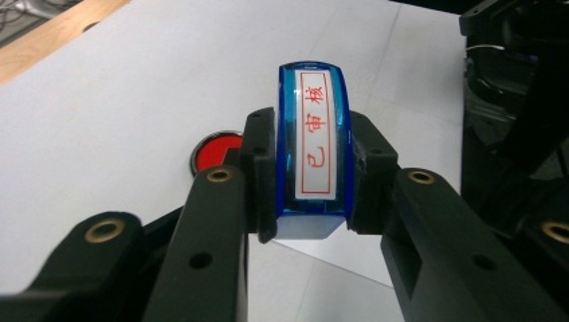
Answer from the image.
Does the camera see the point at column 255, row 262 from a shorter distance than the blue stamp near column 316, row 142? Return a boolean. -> False
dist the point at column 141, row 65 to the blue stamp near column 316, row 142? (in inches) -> I'd say 13.6 in.
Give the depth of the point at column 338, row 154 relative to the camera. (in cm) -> Somewhere near 9.3 cm.
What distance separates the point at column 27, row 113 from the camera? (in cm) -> Depth: 30.6 cm.
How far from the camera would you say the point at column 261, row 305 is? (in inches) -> I'd estimate 8.3 in.
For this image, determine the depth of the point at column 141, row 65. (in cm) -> The depth is 35.9 cm.
